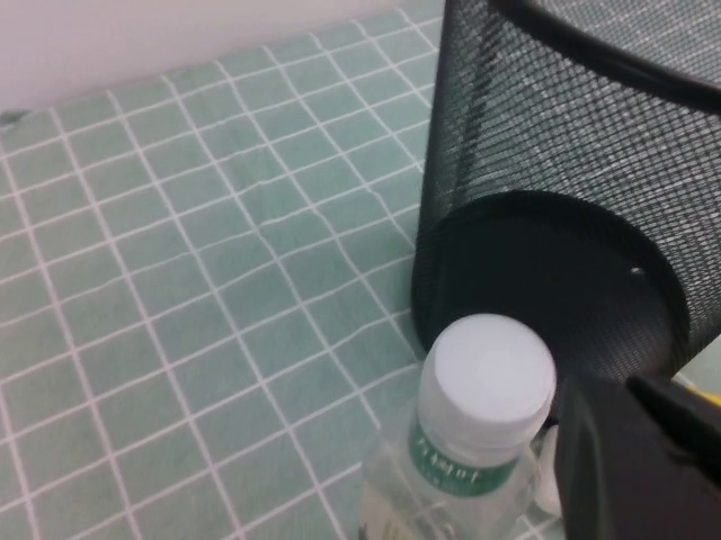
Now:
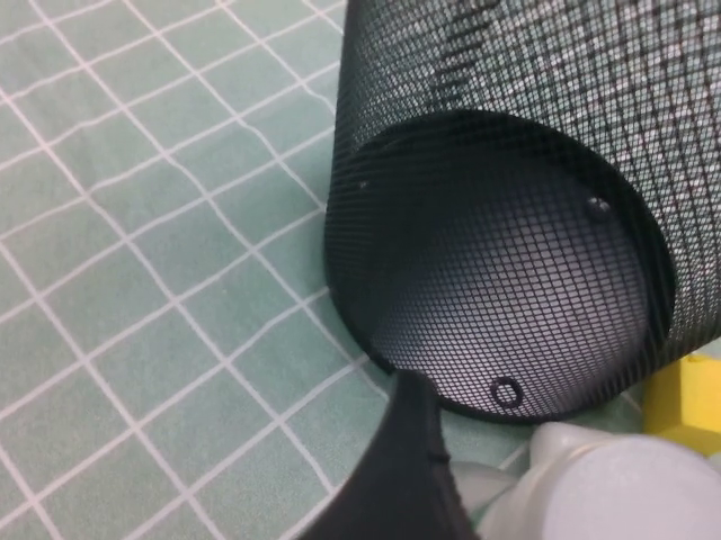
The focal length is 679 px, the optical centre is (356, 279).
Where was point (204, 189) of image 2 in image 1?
[334, 232]
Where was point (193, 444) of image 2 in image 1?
[298, 399]
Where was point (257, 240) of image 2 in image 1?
[365, 270]
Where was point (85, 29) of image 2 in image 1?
[271, 119]
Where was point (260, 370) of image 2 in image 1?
[352, 358]
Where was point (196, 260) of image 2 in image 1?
[320, 279]
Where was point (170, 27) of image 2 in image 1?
[330, 121]
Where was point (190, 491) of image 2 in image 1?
[291, 427]
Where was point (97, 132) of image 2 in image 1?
[269, 188]
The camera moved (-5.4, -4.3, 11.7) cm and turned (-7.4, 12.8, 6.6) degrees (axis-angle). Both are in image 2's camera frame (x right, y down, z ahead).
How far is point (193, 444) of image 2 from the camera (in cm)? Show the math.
In image 1: (298, 399)
Lens distortion: small
Corrected for the turn = (298, 399) rotated by (7.4, -12.8, -6.6) degrees = (152, 328)
Disparity in y = 328 - 444 = -116 px
Pixels from centre = 328 - 279 = 49 px
Depth = (focal length * move down - pixels from centre * move ahead) / disparity = (679 * (-4.3) - 49 * 11.7) / (-116) = (-2919.7 - 573.3) / (-116) = -3493 / (-116) = 30.1 cm
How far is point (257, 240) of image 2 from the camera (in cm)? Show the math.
In image 1: (365, 270)
Lens distortion: small
Corrected for the turn = (365, 270) rotated by (7.4, -12.8, -6.6) degrees = (204, 188)
Disparity in x = 204 - 257 = -53 px
Pixels from centre = 204 - 356 = -152 px
Depth = (focal length * move right - pixels from centre * move ahead) / disparity = (679 * (-5.4) - (-152) * 11.7) / (-53) = (-3666.6 - (-1778.4)) / (-53) = -1888.2 / (-53) = 35.6 cm
